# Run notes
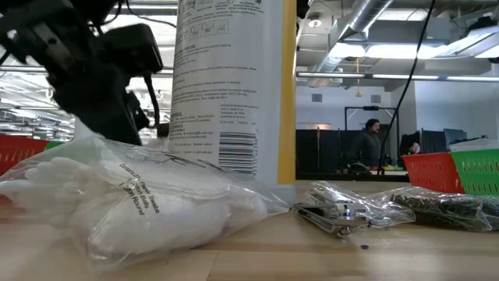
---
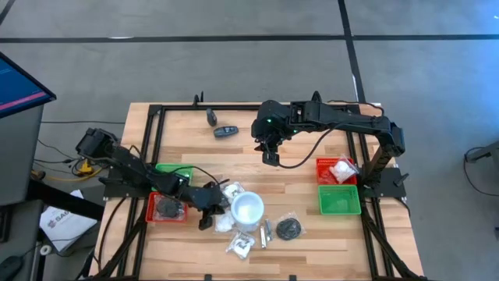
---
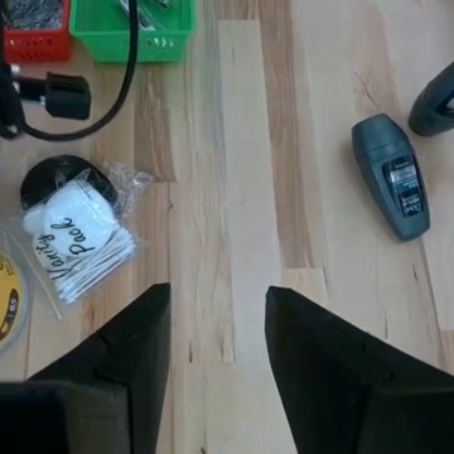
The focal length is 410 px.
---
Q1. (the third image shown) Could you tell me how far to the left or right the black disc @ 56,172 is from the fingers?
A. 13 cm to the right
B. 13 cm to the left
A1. B

